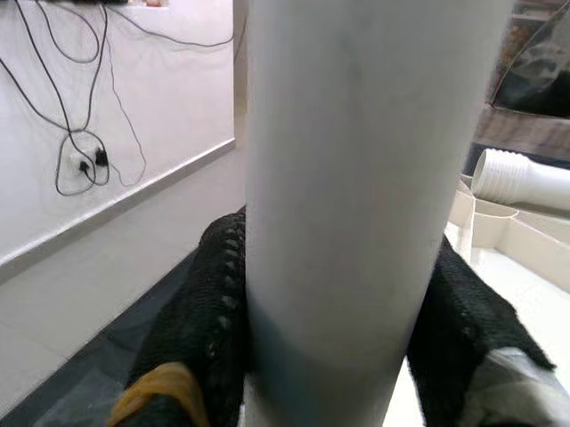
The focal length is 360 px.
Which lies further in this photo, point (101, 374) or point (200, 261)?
point (101, 374)

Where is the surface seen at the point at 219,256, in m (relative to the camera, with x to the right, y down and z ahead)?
(-0.013, 0.009, 0.070)

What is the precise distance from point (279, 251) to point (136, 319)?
20.8 cm

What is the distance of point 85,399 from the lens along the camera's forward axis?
18.3 centimetres

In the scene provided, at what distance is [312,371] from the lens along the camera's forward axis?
63 millimetres

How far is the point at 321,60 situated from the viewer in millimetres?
48

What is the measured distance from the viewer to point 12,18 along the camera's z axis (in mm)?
954

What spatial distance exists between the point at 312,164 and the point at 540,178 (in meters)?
0.33

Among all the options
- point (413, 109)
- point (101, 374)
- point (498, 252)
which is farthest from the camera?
point (498, 252)

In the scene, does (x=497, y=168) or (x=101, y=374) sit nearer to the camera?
(x=101, y=374)

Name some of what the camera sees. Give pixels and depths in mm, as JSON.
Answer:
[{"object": "tube", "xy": [356, 178], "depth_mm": 51}]

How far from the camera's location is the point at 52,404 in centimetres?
18.1

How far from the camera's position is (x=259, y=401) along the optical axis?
7.3cm

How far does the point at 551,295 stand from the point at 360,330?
0.895 ft

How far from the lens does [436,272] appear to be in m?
0.07

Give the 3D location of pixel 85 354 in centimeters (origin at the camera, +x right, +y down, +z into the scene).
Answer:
(-11.6, 8.1, 20.5)

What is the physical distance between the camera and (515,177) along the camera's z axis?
312mm

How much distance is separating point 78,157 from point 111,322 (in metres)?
1.23
